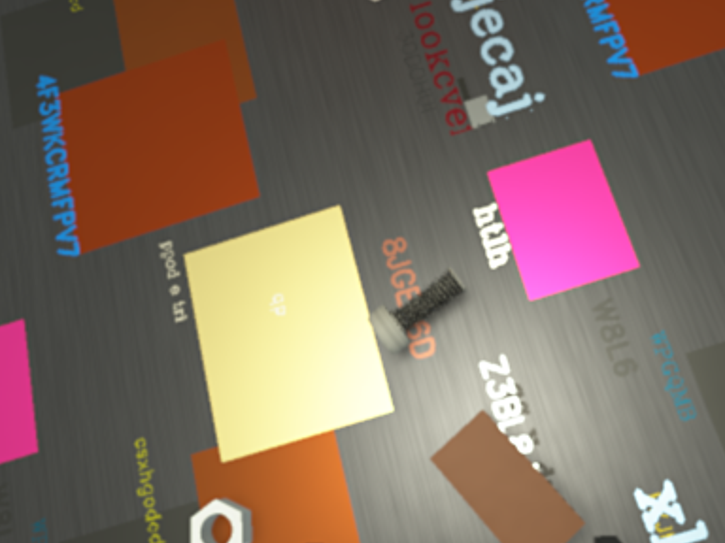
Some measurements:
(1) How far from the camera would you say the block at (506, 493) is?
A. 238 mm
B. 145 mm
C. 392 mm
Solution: A
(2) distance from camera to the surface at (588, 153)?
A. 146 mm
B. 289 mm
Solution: B
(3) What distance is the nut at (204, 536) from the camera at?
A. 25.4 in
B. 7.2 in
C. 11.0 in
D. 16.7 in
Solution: C
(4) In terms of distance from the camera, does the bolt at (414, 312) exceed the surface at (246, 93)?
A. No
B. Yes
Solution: A
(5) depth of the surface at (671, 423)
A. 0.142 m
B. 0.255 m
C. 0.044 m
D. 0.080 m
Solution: B
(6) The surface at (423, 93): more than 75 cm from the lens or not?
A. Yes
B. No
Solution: B
